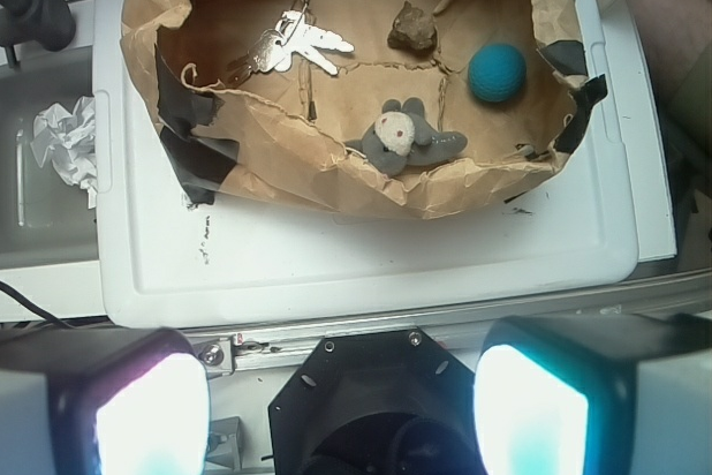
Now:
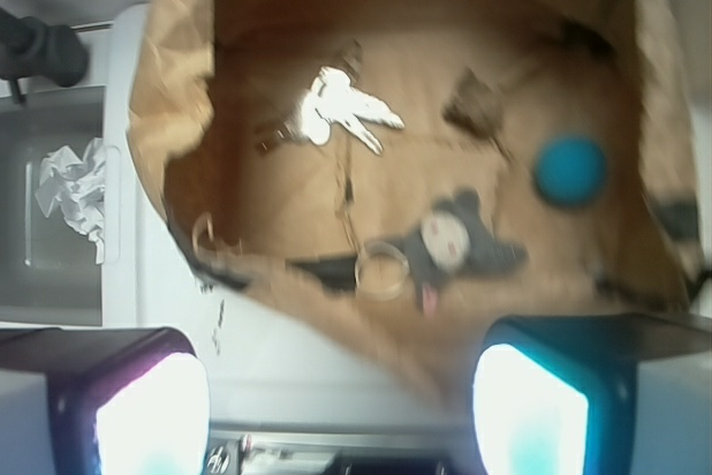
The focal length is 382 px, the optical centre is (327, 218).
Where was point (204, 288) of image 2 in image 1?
[190, 207]
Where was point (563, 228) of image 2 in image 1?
[498, 126]
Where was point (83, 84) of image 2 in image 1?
[72, 47]
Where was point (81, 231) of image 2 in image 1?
[72, 181]
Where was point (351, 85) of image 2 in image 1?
[308, 23]
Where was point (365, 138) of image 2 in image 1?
[322, 64]
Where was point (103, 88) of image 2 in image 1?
[90, 47]
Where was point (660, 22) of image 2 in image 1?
out of view
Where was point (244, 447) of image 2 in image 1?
[236, 343]
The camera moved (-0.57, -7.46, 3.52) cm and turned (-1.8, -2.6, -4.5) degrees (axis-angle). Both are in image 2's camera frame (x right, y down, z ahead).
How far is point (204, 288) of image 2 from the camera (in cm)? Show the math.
Same point in image 1: (190, 207)
Lens distortion: small
With the camera's turn undone = (190, 207) rotated by (1.8, 2.6, 4.5) degrees = (211, 185)
Shift in y = 185 - 288 = -103 px
Pixels from centre = 185 - 218 = -33 px
Depth = (focal length * move down - pixels from centre * move ahead) / shift = (382 * (-7.46) - (-33) * 3.52) / (-103) = (-2849.72 - (-116.16)) / (-103) = -2733.56 / (-103) = 26.5 cm
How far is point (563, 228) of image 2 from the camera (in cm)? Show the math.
Same point in image 1: (498, 126)
Lens distortion: too large to triangulate
Depth by eye ≈ 24.0 cm
